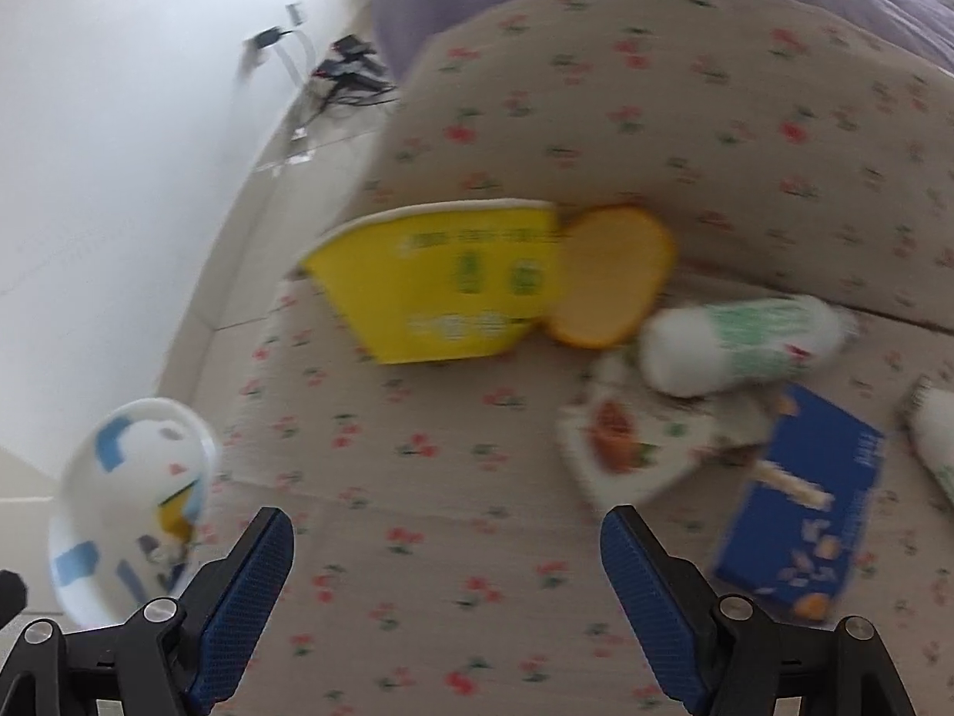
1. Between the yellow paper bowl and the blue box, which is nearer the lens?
The blue box.
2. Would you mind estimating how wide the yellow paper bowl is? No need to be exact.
About 0.07 metres.
